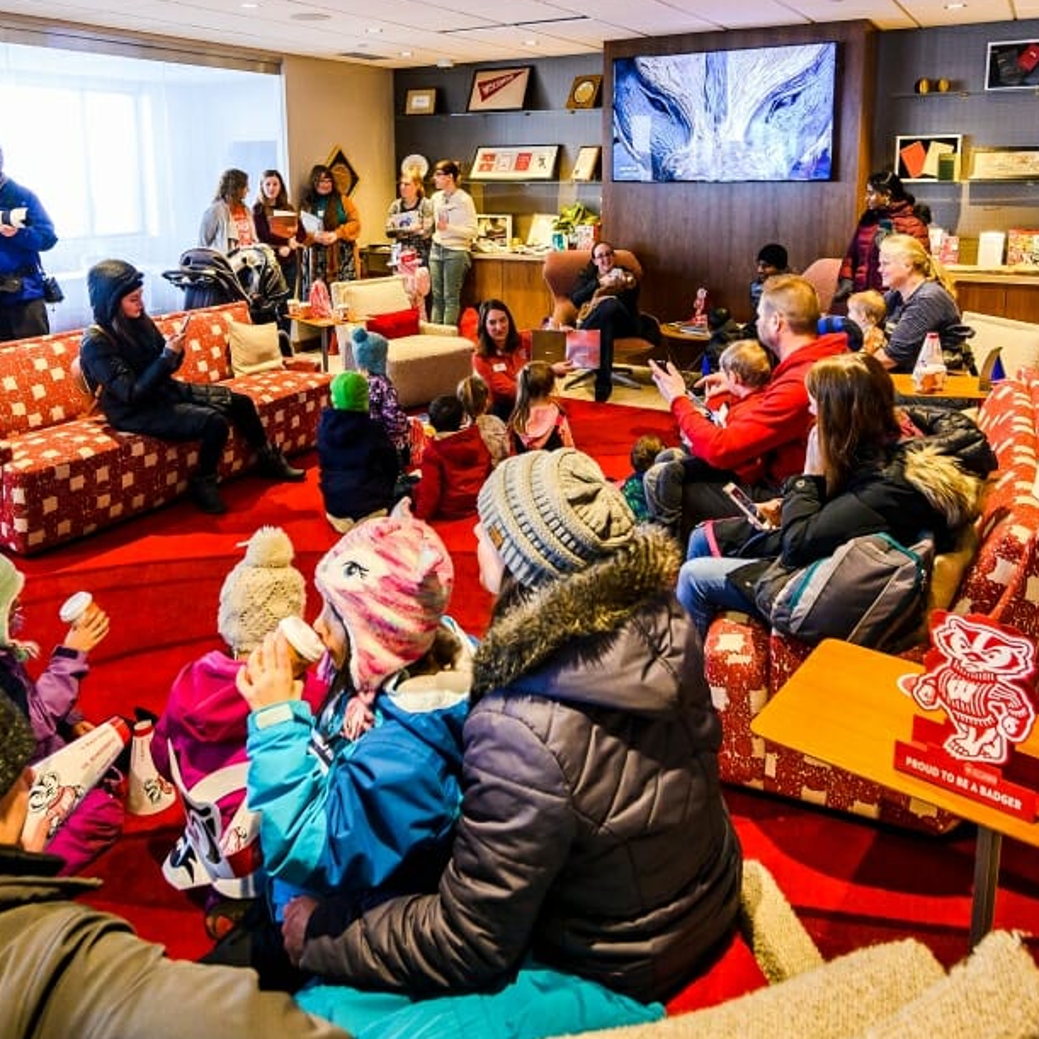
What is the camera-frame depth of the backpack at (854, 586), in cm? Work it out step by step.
Opposite edges: (754, 594), (928, 594)
Physical span parallel to the image plane ~ 38.3 cm
Span in pixels = 928 - 754 = 174 px
Focal length ~ 990 px
Depth = focal length * physical span / span in pixels = 990 * 38.3 / 174 = 217.9 cm
